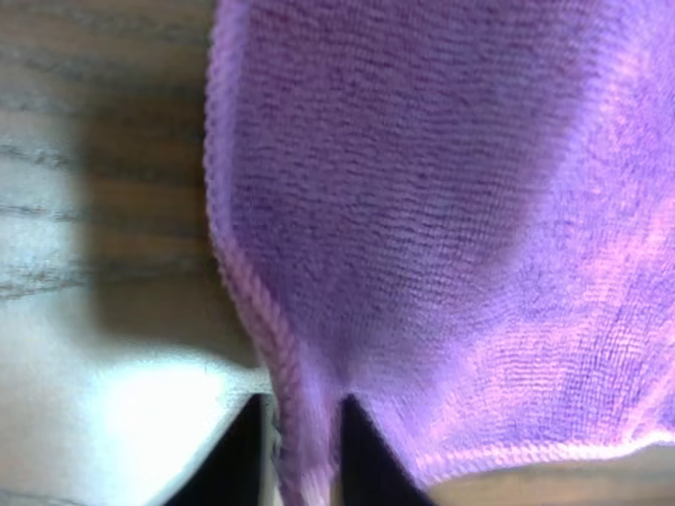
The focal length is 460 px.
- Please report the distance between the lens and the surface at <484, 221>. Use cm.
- Depth: 10.1 centimetres.
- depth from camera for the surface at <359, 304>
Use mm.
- 101 millimetres.
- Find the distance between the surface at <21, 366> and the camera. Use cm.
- Depth: 8.7 centimetres.
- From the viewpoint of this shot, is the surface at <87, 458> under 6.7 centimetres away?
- No.
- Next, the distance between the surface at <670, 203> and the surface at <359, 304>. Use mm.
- They're about 80 millimetres apart.
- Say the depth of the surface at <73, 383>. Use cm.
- It's roughly 9.2 centimetres from the lens.
